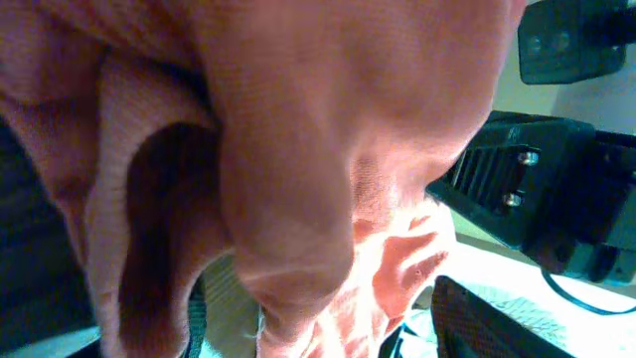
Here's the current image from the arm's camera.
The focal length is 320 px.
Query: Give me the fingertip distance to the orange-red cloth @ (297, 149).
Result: Something like 0.048 m.
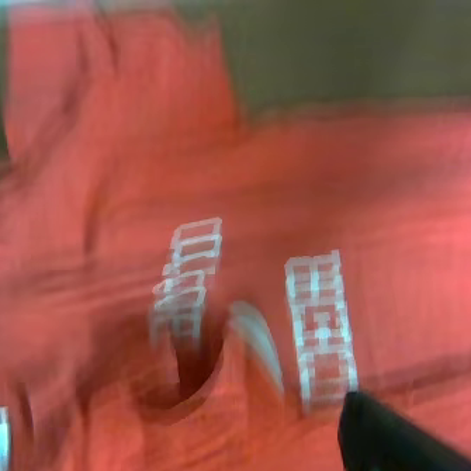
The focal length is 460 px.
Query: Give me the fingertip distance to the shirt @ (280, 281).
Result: Something like 0.300 m.
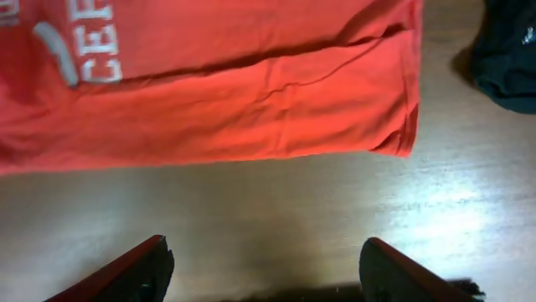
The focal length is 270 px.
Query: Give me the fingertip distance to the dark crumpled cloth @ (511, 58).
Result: Something like 0.345 m.
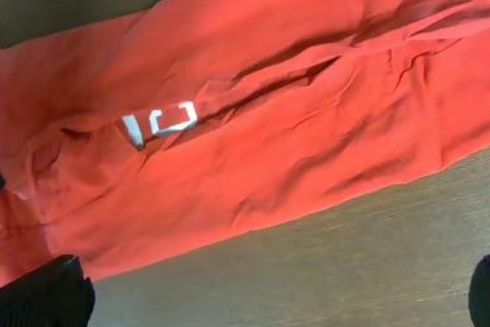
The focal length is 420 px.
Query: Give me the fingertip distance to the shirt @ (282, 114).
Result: Something like 0.288 m.
